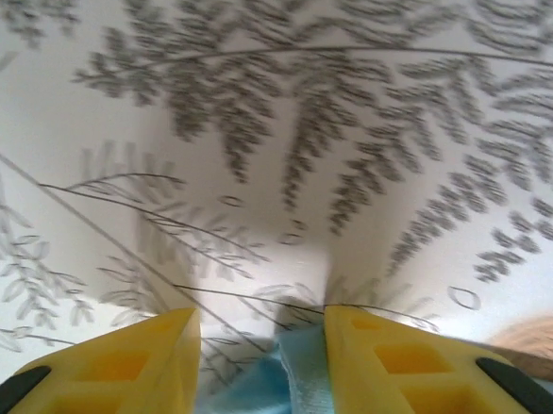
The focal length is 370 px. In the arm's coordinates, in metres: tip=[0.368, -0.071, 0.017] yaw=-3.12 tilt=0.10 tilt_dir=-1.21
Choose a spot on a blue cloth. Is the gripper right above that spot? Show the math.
Blue cloth: at (287, 381)
Going straight down, the gripper lands at: (261, 314)
Error right in the image ≈ 0.007 m
Error up in the image ≈ -0.019 m
Image right, in the arm's axes = (cos(yaw), sin(yaw)) = (cos(-3.12), sin(-3.12)) = (-1.000, -0.022)
Image up, in the arm's axes = (-sin(yaw), cos(yaw)) = (0.022, -1.000)
Move = error right · image right + error up · image up = 0.007 · (-1.000, -0.022) + (-0.019) · (0.022, -1.000) = (-0.007, 0.019) m
Target = tip + move = (0.368, -0.071) + (-0.007, 0.019) = (0.361, -0.052) m
Length of the move = √((-0.007)² + 0.019²) = 0.02025 m
Lined up (within 0.02 m)? 0.02025 ≥ 0.02, so no
